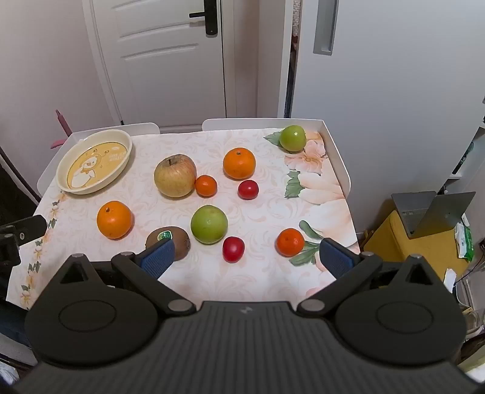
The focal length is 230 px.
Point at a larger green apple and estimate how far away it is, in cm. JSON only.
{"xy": [209, 220], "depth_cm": 29.3}
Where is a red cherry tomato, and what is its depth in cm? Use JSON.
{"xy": [248, 189], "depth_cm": 35.8}
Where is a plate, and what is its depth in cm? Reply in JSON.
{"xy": [95, 161], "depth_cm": 43.2}
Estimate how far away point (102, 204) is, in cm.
35.9
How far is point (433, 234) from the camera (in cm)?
64.0
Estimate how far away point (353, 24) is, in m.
0.357
